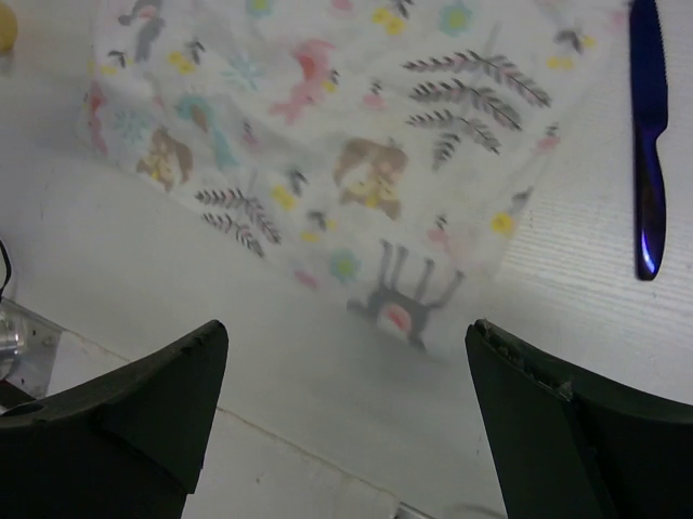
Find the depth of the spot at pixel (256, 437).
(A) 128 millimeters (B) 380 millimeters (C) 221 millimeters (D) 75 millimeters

B

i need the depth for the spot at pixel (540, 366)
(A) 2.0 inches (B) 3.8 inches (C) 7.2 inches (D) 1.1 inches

B

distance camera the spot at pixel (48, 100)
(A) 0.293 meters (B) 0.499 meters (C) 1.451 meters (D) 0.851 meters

B

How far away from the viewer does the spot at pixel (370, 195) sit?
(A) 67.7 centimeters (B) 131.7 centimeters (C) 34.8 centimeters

C

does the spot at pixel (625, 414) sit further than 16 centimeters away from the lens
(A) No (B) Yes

A

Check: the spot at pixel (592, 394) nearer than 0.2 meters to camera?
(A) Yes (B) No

A

